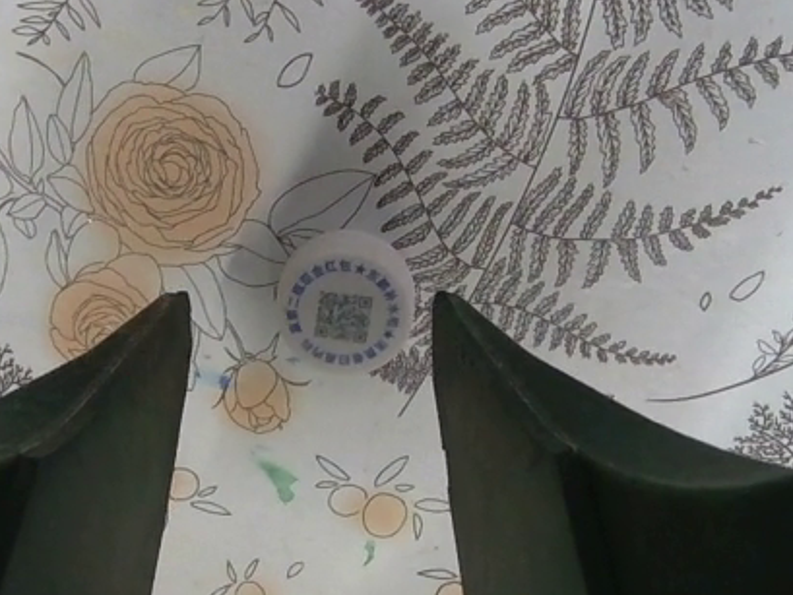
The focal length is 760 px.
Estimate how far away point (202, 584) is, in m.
0.197
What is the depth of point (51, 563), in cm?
7.2
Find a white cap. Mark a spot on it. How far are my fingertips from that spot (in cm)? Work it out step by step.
Where the fingertips would meet: pixel (309, 312), depth ≈ 14.9 cm
White cap: pixel (344, 287), depth ≈ 17.2 cm
Forward = object depth - fingertip depth = 17.2 - 14.9 = 2.3 cm
Right of the fingertips ≈ 0.8 cm
Down from the fingertips ≈ -0.2 cm
Distance = √(forward² + right² + down²) = √(2.3² + 0.8² + (-0.2)²) = 2.4 cm
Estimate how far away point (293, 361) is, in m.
0.178
